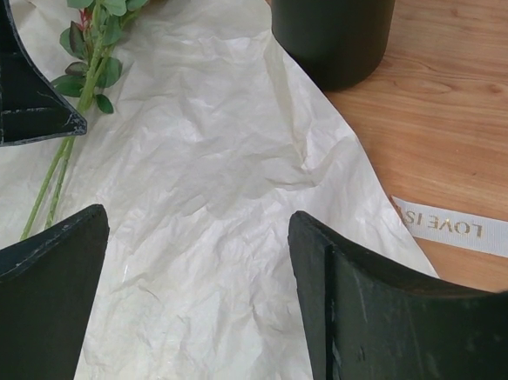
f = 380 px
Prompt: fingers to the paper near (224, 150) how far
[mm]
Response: 184 mm

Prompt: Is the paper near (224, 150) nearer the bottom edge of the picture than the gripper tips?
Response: no

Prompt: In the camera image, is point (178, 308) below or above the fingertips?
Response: below

